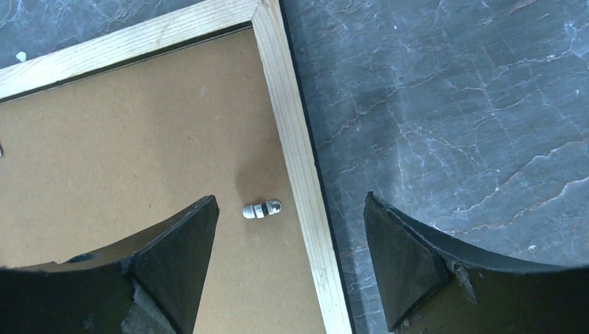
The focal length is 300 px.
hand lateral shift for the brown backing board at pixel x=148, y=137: Left: 89 millimeters.
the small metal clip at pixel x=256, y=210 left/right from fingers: Left: 20 millimeters.
